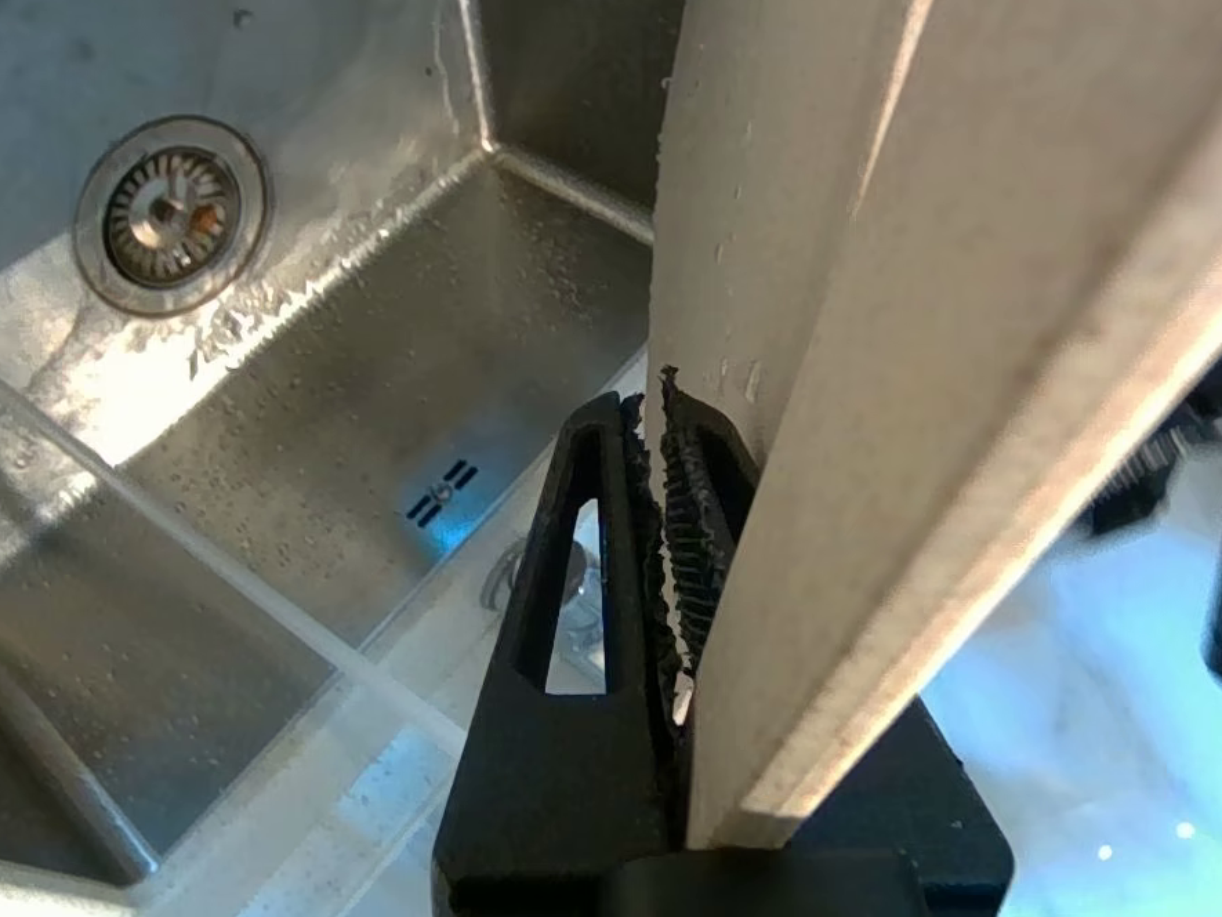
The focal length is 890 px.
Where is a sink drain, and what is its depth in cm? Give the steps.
Position in the image: (167, 227)
Endpoints: (124, 308), (217, 122)
Apparent size = sqrt((217 - 124)**2 + (308 - 122)**2) = 208 px
True size ~ 11.6 cm
Depth = focal length * true size / apparent size = 890 * 11.6 / 208 = 49.6 cm
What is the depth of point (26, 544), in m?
0.516
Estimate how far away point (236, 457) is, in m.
0.549
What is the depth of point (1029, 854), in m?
0.509
